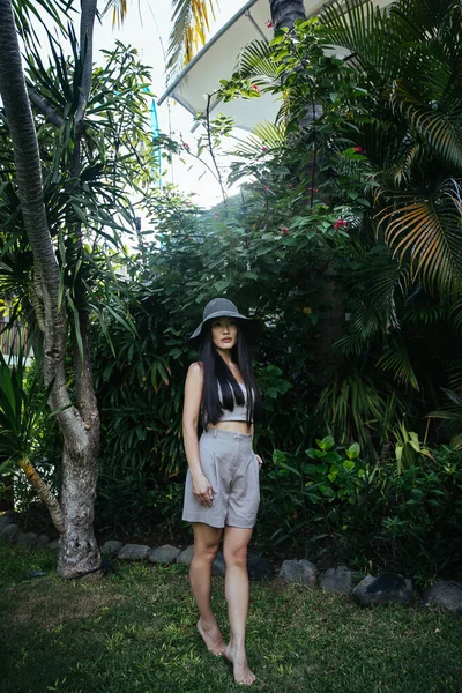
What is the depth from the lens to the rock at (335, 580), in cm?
346.3
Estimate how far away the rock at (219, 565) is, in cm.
388.5
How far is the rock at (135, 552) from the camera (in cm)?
423.0
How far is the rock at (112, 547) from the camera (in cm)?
435.5
